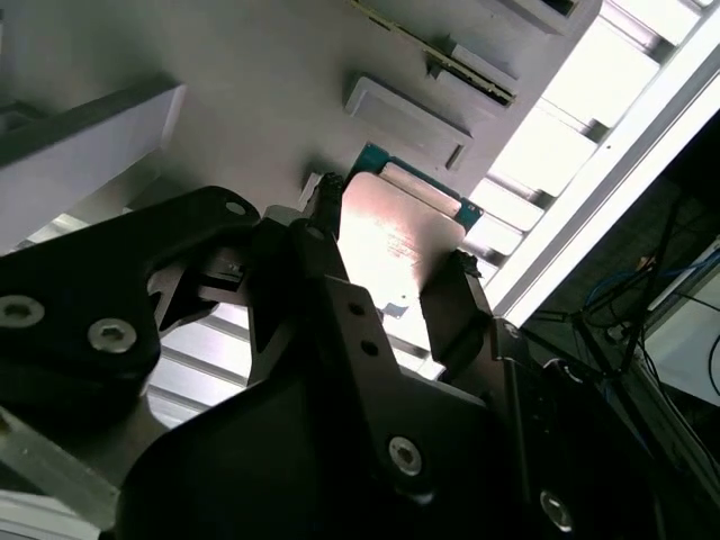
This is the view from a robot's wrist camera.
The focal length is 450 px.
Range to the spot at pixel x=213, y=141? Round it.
I'd estimate 0.21 m.
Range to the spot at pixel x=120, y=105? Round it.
I'd estimate 0.16 m.
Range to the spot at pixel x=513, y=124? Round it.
I'd estimate 0.20 m.
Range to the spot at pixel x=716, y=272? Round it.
I'd estimate 1.05 m.
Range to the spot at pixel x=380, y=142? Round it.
I'd estimate 0.21 m.
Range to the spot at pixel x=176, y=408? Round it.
I'd estimate 0.32 m.
